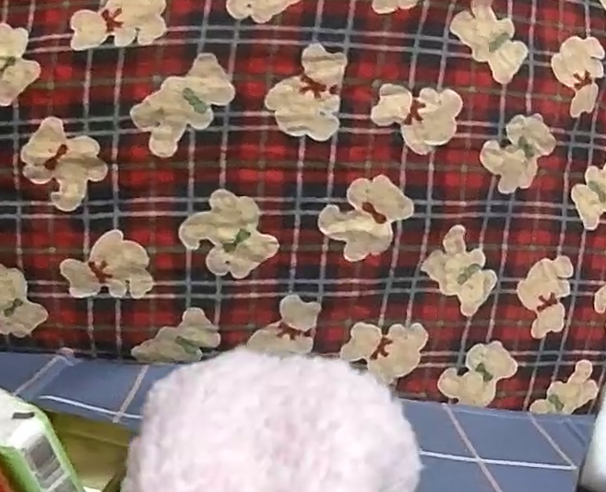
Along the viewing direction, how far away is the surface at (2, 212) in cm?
42.0

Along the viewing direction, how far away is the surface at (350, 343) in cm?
48.5

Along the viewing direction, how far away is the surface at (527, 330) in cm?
49.8

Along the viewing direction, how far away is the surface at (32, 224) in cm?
42.3

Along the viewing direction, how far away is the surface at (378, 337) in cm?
48.7

